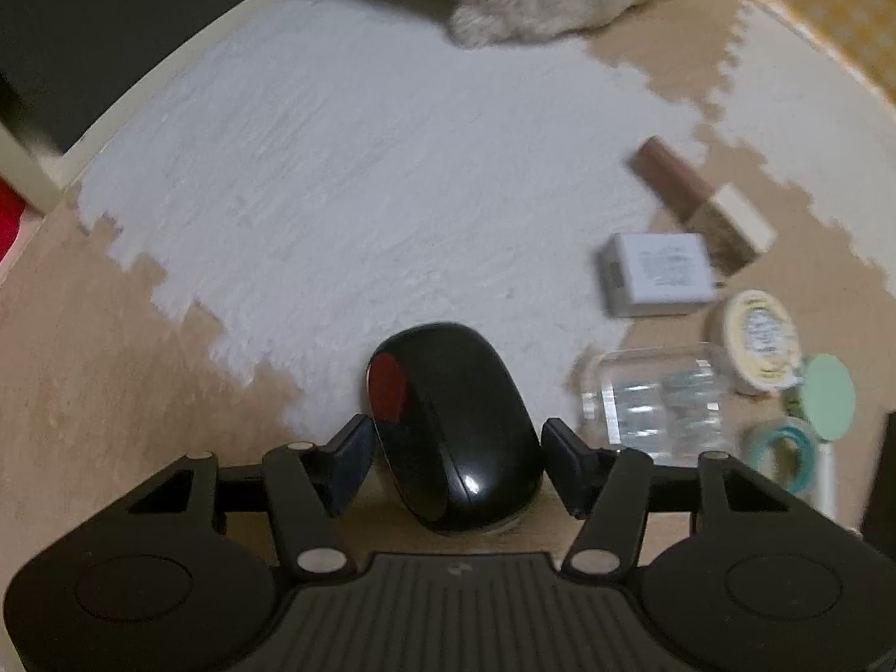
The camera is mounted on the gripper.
[request] width of the black mouse at (457,438)? Measure in inches.
[reply] approximately 1.9in
[request] Which lies at the greater depth: the teal tape roll at (792,429) or the black mouse at (457,438)?
[reply] the teal tape roll
